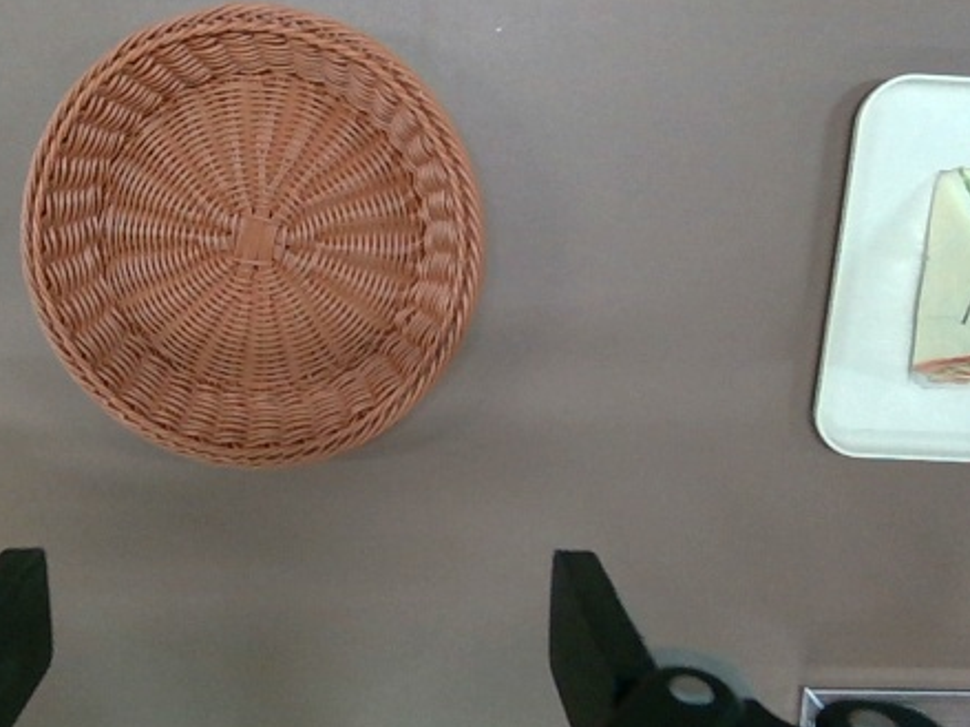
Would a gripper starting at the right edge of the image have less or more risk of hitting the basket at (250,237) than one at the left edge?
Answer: less
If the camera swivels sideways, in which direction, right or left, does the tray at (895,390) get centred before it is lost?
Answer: right
